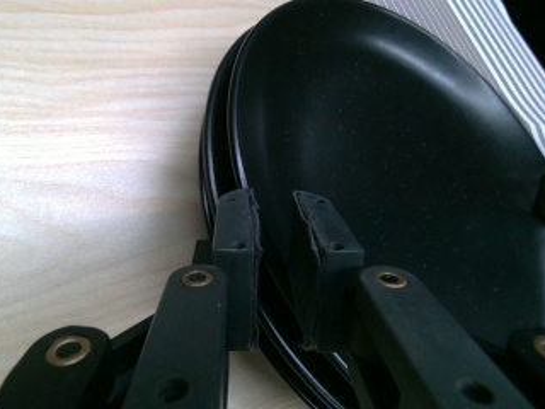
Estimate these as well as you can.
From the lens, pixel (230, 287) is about 7.8 centimeters away.
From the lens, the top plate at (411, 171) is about 20.5 centimeters away.
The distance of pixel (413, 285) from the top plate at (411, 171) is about 14.5 centimeters.
